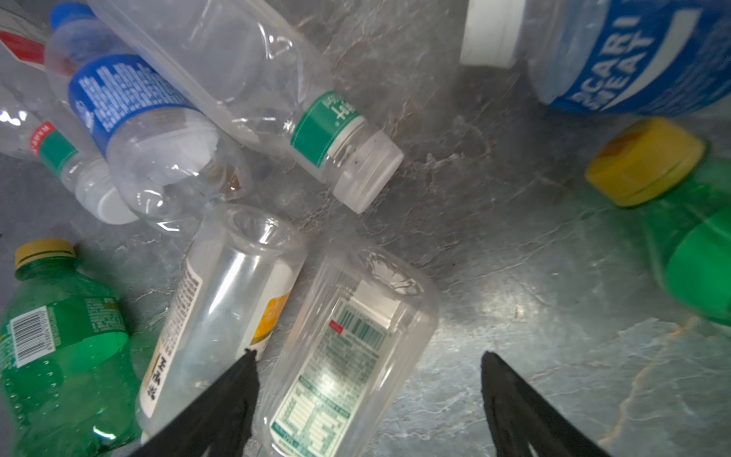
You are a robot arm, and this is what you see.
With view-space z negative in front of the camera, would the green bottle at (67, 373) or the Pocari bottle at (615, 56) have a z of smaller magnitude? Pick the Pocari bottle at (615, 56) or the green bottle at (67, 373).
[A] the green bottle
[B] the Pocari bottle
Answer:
[B] the Pocari bottle
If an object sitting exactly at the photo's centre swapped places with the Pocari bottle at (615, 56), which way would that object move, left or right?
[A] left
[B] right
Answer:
[B] right
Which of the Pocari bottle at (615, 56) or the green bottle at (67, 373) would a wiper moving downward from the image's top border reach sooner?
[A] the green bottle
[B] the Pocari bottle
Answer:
[B] the Pocari bottle
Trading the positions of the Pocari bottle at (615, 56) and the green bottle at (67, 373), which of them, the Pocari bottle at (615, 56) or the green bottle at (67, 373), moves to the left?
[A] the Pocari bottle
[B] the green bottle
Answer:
[A] the Pocari bottle
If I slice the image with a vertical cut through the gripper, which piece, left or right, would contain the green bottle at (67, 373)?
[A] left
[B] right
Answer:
[A] left
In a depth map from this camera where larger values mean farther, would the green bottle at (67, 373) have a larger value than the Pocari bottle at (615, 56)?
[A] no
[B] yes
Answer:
[B] yes
